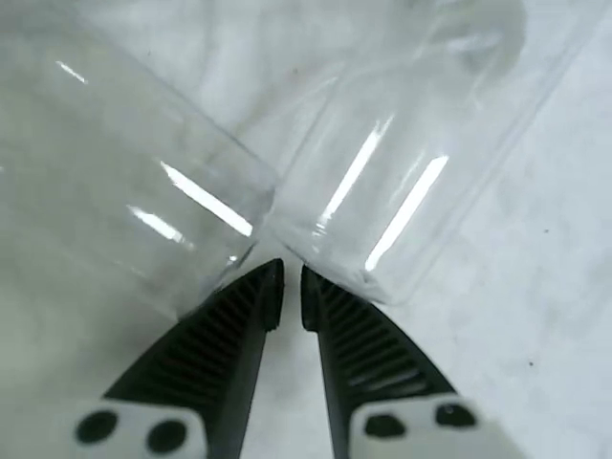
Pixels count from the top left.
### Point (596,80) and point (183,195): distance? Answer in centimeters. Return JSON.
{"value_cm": 15.4}

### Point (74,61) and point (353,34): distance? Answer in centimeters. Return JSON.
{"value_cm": 8.8}

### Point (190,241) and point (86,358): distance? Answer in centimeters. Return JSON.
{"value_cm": 4.5}

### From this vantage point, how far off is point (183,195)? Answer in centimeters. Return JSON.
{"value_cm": 13.7}

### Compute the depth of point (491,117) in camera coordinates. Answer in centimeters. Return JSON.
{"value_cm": 15.0}

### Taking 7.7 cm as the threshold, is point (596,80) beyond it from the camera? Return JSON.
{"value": true}

